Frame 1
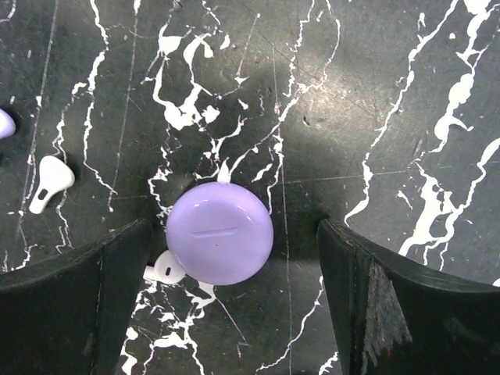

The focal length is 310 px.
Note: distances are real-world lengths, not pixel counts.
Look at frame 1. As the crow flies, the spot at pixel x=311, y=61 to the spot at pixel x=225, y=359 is 167 millimetres.
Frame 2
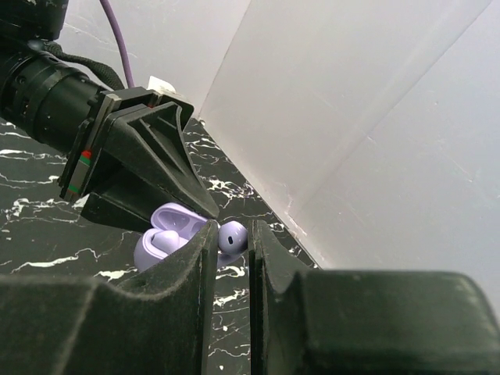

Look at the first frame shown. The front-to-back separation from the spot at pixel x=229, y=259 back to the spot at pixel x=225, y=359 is 43 millimetres.
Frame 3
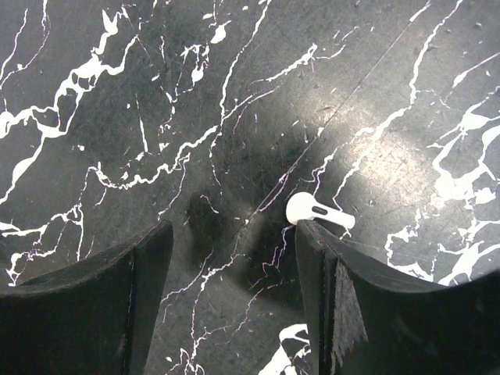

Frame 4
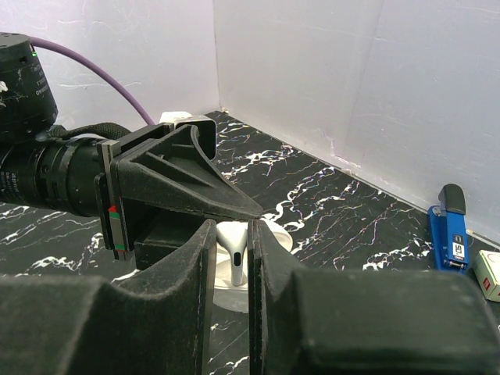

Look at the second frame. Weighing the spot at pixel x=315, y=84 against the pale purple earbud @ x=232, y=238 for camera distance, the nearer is the pale purple earbud @ x=232, y=238.
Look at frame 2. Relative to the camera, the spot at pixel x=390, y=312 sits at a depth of 31 millimetres.
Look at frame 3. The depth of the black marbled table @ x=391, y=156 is 143 millimetres.
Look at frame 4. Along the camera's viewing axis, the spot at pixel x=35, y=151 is 209 millimetres out.
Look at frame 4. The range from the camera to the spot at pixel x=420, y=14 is 437 millimetres.
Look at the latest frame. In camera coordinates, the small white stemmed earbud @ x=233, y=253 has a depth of 150 millimetres.
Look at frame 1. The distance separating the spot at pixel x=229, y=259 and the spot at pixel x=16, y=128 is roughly 118 millimetres.
